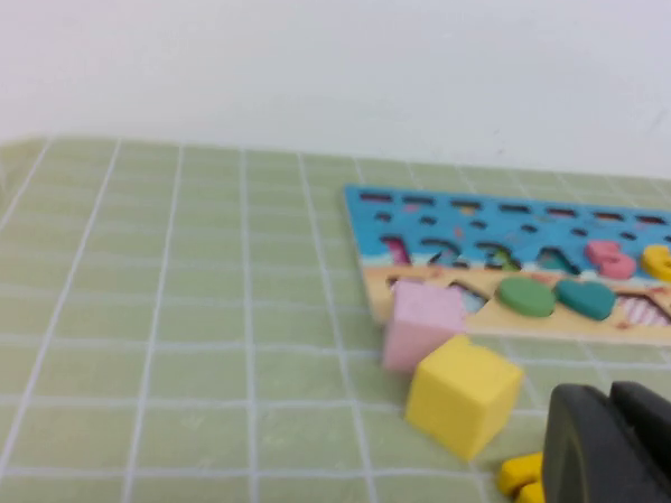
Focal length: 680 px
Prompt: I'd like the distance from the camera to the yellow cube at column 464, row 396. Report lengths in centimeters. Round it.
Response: Somewhere near 30 cm.

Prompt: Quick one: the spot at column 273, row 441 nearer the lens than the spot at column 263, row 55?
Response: Yes.

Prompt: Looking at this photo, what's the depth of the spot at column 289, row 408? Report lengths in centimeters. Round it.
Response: The spot at column 289, row 408 sits about 33 cm away.

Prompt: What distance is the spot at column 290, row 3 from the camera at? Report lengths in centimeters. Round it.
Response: About 58 cm from the camera.

